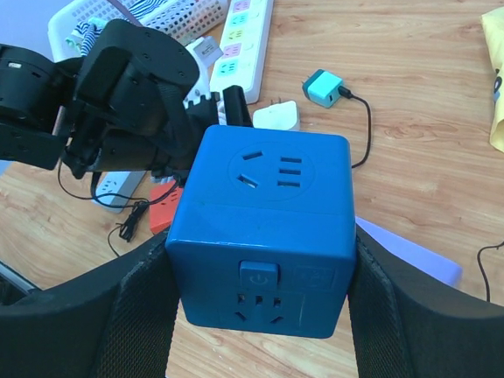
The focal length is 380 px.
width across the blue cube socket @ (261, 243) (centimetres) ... 6
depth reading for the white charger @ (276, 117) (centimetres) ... 52
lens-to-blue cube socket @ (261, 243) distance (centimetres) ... 11
